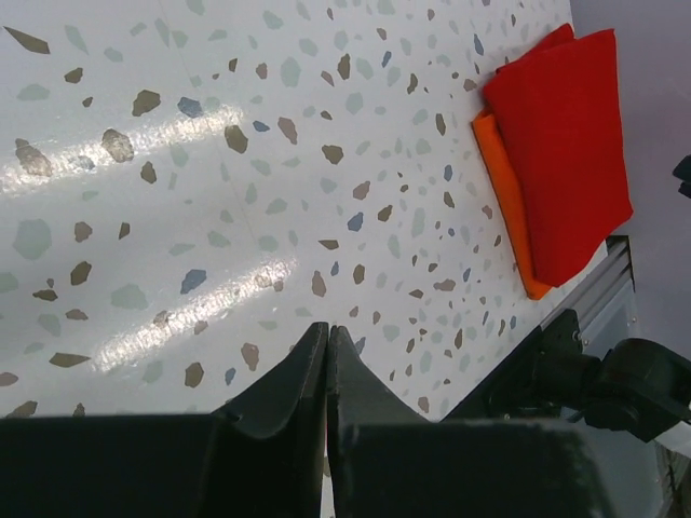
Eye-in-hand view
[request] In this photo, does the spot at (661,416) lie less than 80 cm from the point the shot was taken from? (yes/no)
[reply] yes
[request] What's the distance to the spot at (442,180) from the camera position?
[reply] 39.8 cm
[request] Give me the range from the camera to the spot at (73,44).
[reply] 22.1 cm
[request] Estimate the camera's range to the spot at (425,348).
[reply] 39.6 cm
